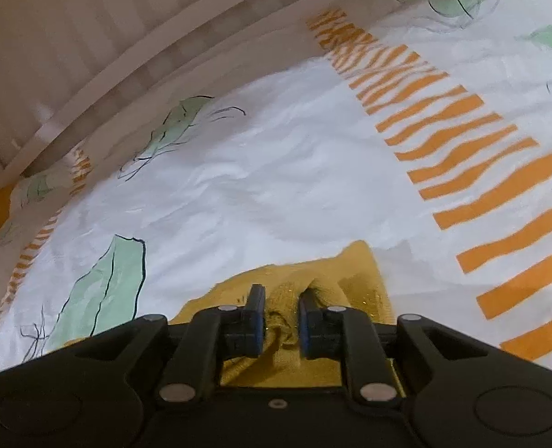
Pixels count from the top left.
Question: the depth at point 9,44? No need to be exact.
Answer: 29 in.

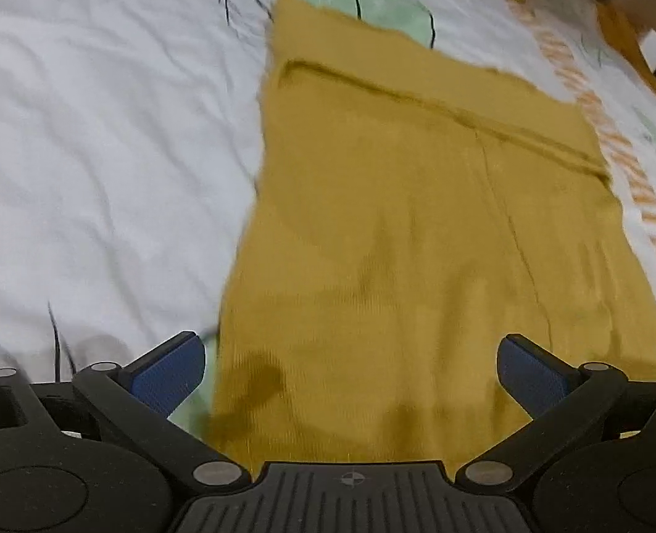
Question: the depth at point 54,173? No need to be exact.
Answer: 8 in.

